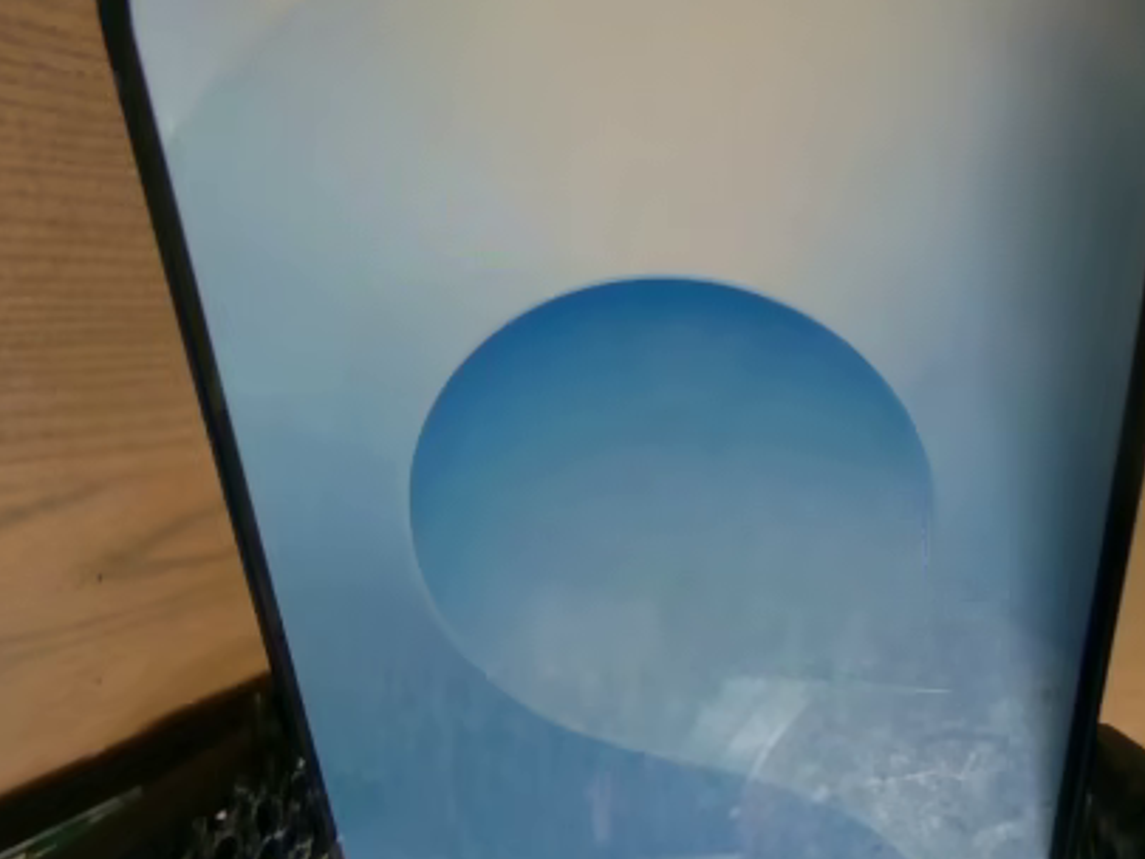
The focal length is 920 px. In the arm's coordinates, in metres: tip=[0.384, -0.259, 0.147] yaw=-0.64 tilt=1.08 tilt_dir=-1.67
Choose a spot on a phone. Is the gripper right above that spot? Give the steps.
Phone: pixel (674, 227)
Going straight down, the gripper lands at: (687, 769)
Offset right in the image ≈ 0.027 m
Offset up in the image ≈ 0.039 m
Image right, in the arm's axes = (cos(yaw), sin(yaw)) = (cos(-0.64), sin(-0.64)) = (0.802, -0.597)
Image up, in the arm's axes = (-sin(yaw), cos(yaw)) = (0.597, 0.802)
Move = offset right × image right + offset up × image up = 0.027 × (0.802, -0.597) + 0.039 × (0.597, 0.802) = (0.045, 0.015) m
New position = tip + move = (0.384, -0.259) + (0.045, 0.015) = (0.429, -0.244) m
Distance to move = √(0.045² + 0.015²) = 0.047 m
Lined up (within 0.02 m)? 0.047 ≥ 0.02, so no
